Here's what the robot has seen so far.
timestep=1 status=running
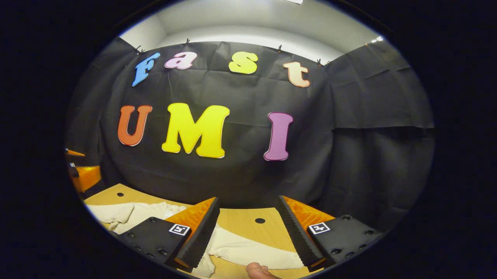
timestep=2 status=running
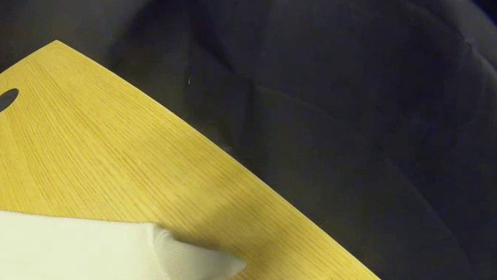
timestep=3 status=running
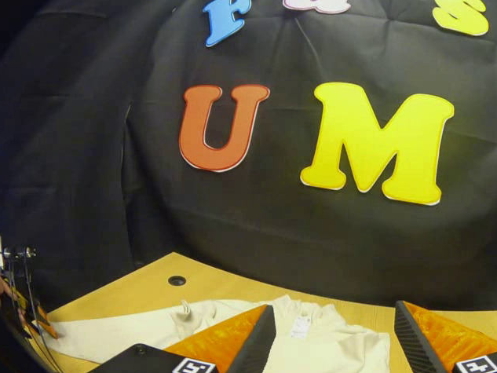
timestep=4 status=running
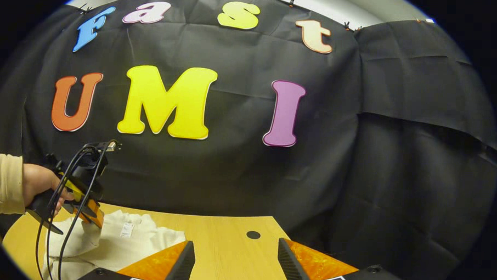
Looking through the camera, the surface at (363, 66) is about 76.6 cm away.
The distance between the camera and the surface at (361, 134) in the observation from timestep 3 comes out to 56.4 cm.
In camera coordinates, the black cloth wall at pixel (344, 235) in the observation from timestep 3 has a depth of 59.9 cm.
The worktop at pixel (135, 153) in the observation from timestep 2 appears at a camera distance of 17.8 cm.
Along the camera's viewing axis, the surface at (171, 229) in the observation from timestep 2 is 14.2 cm out.
